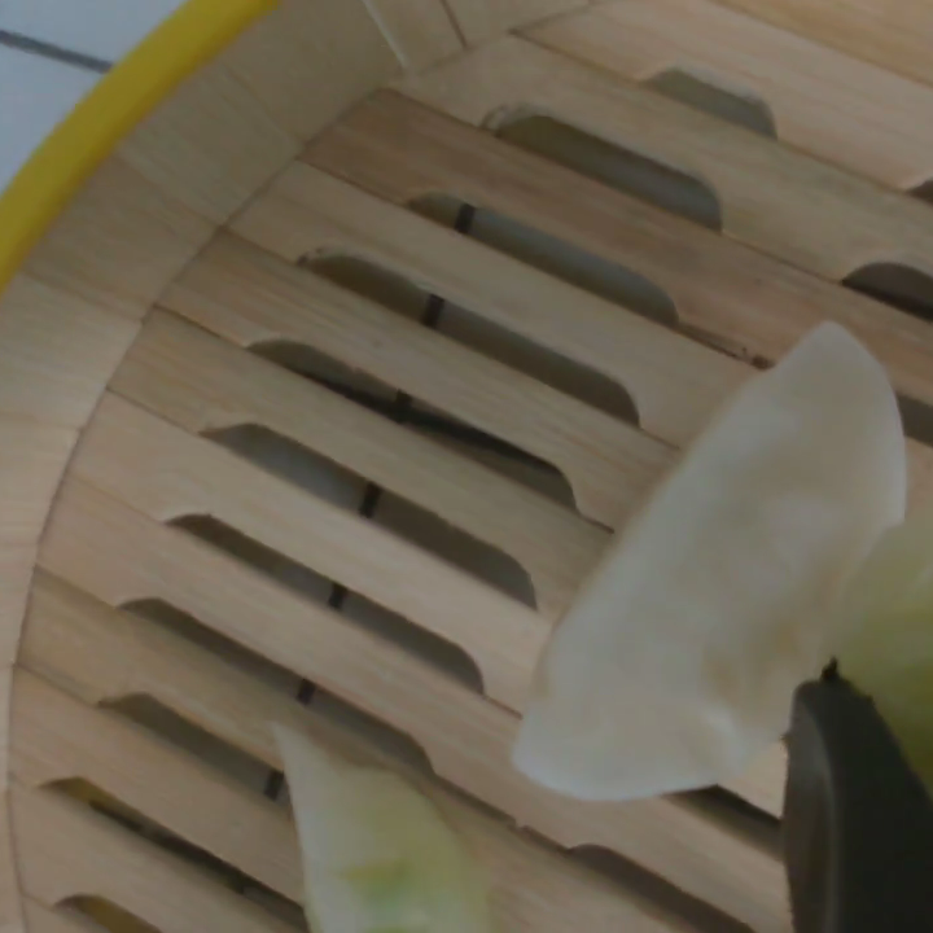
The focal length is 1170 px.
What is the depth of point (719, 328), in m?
0.158
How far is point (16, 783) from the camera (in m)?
0.169
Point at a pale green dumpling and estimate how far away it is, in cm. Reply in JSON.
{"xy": [391, 872], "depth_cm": 15.3}
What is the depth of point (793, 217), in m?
0.156
